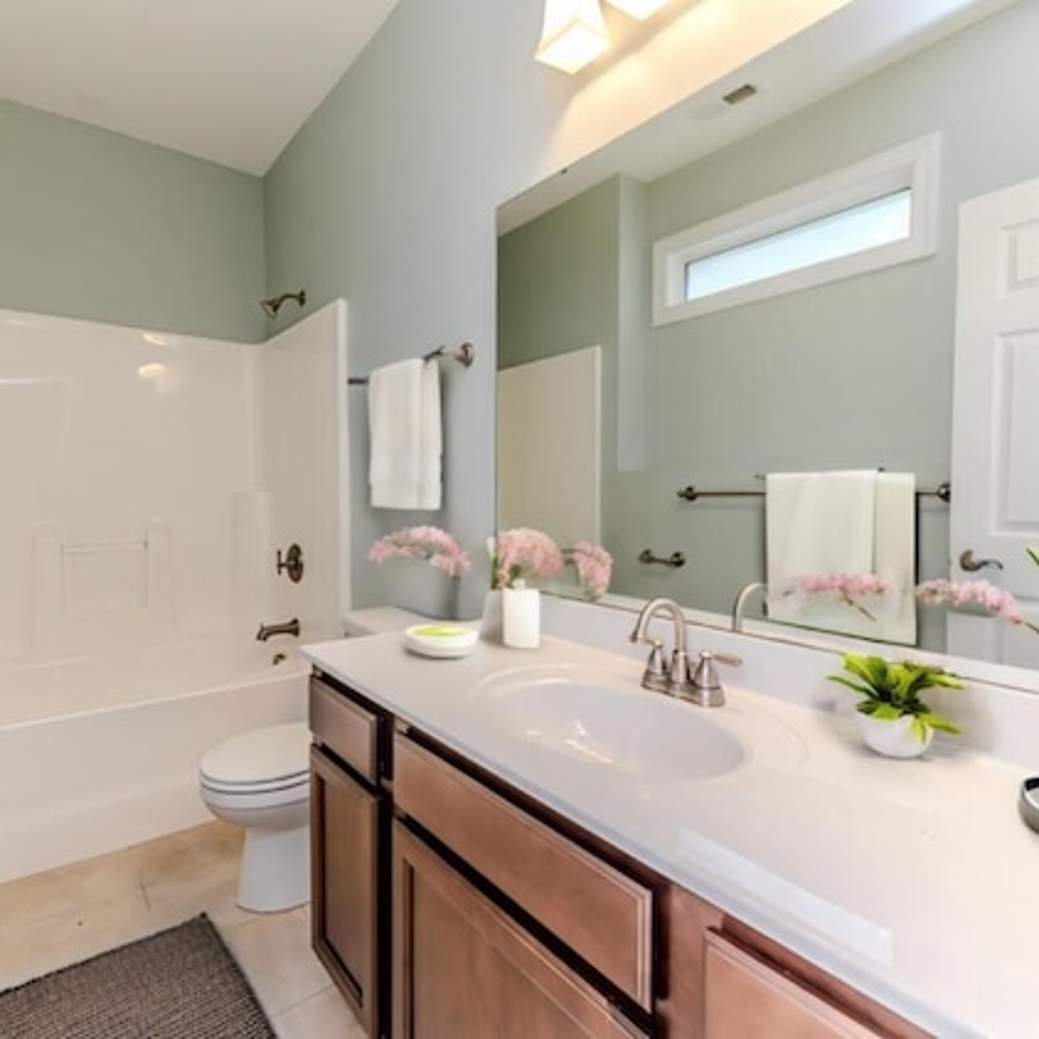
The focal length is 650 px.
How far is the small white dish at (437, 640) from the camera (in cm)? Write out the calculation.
Edges: (404, 639), (479, 639)
Real size: about 17.2 cm
Apparent size = 479 - 404 = 75 px
Distance from the camera = focal length * real size / apparent size = 650 * 17.2 / 75 = 149.1 cm
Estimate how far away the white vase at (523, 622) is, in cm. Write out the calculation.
Edges: (520, 587), (520, 649)
Real size: about 15.0 cm
Apparent size = 649 - 587 = 62 px
Distance from the camera = focal length * real size / apparent size = 650 * 15.0 / 62 = 157.3 cm
